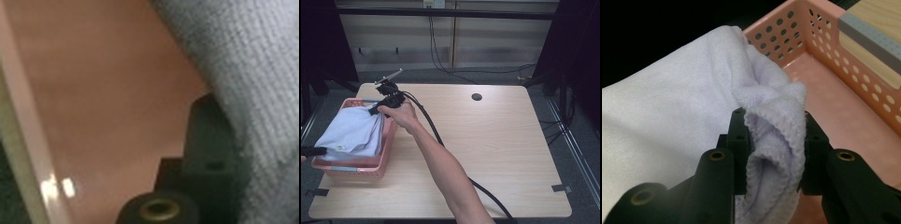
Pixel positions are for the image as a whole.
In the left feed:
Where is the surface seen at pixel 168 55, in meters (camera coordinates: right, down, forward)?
(0.010, -0.029, 0.252)

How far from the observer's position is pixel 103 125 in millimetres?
233

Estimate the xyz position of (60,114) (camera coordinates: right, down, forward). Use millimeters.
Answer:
(-40, 1, 232)

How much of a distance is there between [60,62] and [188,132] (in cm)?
16.3

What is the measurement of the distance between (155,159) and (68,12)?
3.38 inches

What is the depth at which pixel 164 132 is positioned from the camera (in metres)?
0.236

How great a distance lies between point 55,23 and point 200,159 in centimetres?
18.4

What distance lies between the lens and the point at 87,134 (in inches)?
9.06

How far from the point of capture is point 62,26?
0.814 feet

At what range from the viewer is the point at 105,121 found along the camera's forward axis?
0.234 meters

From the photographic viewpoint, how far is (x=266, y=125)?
0.085m

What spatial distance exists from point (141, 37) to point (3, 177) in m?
0.662

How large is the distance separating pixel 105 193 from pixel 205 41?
0.467 ft

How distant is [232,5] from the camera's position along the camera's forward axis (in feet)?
0.291

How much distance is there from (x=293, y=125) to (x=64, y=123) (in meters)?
0.159

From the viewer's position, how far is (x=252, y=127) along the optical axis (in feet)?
0.281

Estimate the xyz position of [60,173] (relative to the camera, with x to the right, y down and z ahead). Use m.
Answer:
(-0.038, 0.026, 0.222)

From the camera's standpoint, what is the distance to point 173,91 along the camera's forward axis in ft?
0.802
